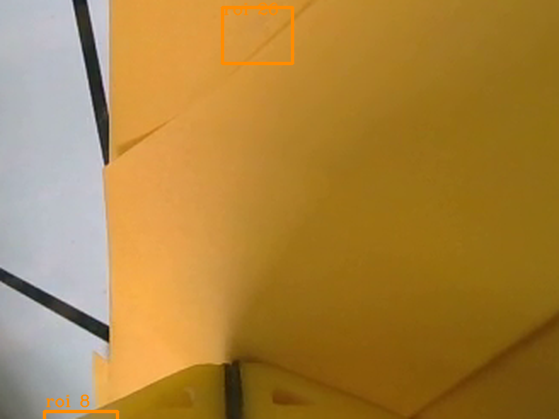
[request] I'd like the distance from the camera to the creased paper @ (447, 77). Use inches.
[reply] 2.3 inches.
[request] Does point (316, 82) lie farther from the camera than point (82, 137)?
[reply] No.
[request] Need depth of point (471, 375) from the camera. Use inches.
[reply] 2.8 inches.
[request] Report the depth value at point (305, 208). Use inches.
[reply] 3.0 inches.
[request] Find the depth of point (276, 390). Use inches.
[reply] 3.3 inches.
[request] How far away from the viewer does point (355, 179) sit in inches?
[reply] 2.8 inches.
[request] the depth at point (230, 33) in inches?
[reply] 2.9 inches.
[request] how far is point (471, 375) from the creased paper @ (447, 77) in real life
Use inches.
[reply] 1.2 inches.
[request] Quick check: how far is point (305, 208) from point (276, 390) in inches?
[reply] 0.9 inches.
